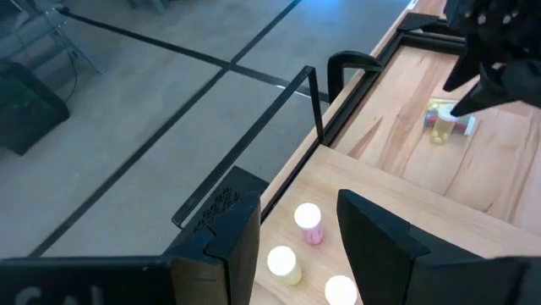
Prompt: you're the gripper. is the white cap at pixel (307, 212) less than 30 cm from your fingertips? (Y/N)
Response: Y

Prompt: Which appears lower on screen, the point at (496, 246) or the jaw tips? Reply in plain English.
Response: In the photo, the point at (496, 246) appears lower than the jaw tips.

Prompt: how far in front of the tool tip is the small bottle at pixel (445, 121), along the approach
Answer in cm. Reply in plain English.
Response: Ignoring sideways offset, the small bottle at pixel (445, 121) is ahead of the fingertips along the gripper's axis by 26.4 cm.

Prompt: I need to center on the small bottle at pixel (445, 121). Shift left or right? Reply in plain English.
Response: From the hand's current position, the small bottle at pixel (445, 121) is to the right.

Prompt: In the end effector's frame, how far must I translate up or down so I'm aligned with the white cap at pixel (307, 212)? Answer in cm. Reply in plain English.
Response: The up/down move of the end effector in its own frame that lines it up with the white cap at pixel (307, 212) is 9.0 cm down.

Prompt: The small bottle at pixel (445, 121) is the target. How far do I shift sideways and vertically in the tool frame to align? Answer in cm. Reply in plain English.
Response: The in-plane displacement from the gripper axis to the small bottle at pixel (445, 121) amounts to 22.2 cm to the right and 2.7 cm down.

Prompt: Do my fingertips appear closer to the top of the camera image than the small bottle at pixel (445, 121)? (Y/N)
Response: N.

